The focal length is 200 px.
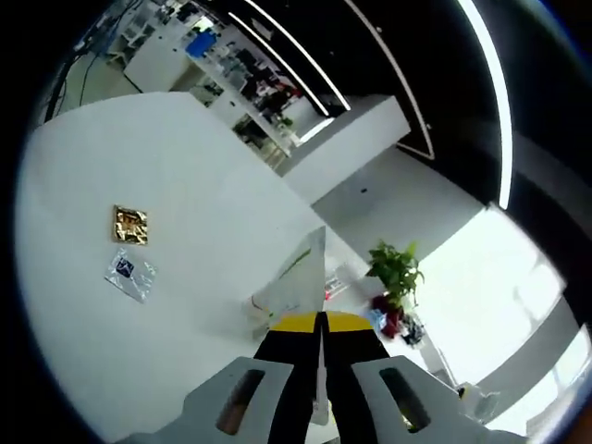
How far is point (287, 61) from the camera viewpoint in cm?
401.5

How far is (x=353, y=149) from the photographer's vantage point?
2662mm

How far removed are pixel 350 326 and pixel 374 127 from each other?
2949mm

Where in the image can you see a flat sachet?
[298,282]

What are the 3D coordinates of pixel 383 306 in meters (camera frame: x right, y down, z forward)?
(0.367, 0.427, 0.956)

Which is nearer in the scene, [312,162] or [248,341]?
[248,341]

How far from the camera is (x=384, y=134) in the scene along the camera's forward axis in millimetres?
2578

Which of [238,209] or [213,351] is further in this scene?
[238,209]

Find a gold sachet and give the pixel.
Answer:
(130, 225)

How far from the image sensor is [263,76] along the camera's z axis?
3.338m

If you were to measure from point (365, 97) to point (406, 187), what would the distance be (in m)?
1.668

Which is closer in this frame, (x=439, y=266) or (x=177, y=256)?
(x=177, y=256)

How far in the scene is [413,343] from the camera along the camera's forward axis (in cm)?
118.0

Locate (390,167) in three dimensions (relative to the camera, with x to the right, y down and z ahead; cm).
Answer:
(136.5, -108.8, 325.9)

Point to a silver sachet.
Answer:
(129, 275)

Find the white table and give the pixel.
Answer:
(139, 351)

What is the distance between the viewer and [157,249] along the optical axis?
217 mm

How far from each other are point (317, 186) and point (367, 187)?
96.2 cm

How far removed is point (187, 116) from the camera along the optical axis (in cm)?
52.7

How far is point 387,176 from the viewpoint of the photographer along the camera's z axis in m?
3.198

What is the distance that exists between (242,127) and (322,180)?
1.619 m
